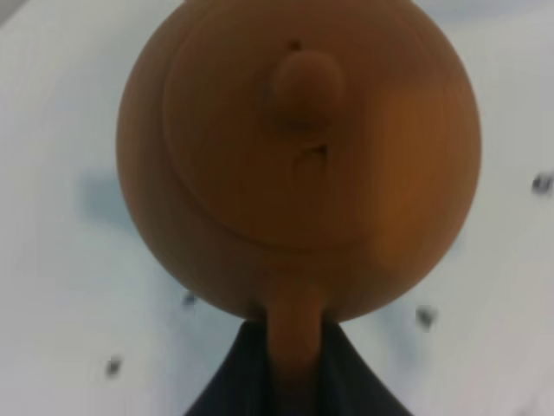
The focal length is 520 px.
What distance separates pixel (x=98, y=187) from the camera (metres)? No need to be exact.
0.29

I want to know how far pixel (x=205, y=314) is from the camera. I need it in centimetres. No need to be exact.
27

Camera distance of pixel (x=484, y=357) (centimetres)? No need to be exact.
24

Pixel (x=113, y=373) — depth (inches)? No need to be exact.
11

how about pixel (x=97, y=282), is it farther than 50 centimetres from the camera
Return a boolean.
False

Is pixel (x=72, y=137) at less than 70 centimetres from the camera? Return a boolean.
True

